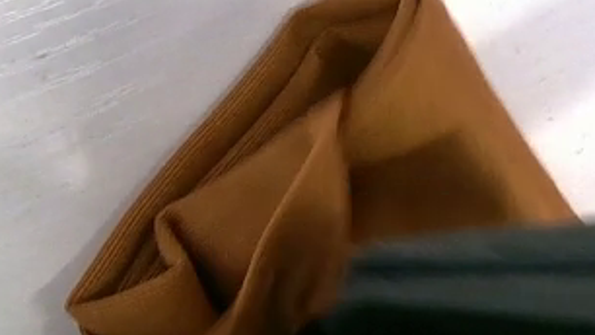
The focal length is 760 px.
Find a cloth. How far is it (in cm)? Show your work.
Position in the image: (366, 131)
Edge pixels: (75, 318), (488, 85)
Span in the image = sqrt((488 - 75)^2 + (318 - 85)^2) = 474 px
True span: about 9.4 cm
Depth = focal length * true span / span in the image = 760 * 9.4 / 474 = 15.1 cm
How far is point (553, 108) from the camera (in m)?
0.193
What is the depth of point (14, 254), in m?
0.128
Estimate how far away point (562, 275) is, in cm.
9.0
